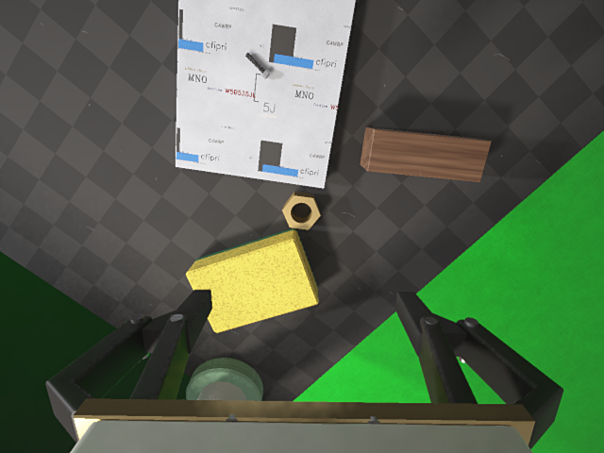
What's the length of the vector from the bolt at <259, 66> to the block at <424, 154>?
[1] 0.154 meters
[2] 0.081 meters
[1] 0.154 meters
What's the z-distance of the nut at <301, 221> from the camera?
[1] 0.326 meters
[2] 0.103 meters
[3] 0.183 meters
[1] 0.326 meters
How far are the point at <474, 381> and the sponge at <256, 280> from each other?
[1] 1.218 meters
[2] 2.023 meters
[1] 1.218 meters
